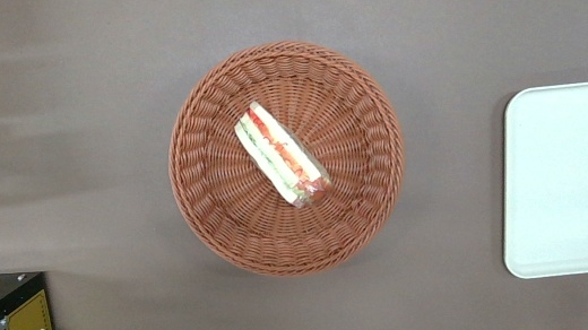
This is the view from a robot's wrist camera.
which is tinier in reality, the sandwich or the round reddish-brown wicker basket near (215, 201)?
the sandwich
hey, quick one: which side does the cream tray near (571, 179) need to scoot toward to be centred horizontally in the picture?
left
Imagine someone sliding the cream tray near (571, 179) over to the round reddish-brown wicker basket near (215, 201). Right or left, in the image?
left
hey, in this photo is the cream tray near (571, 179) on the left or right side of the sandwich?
right
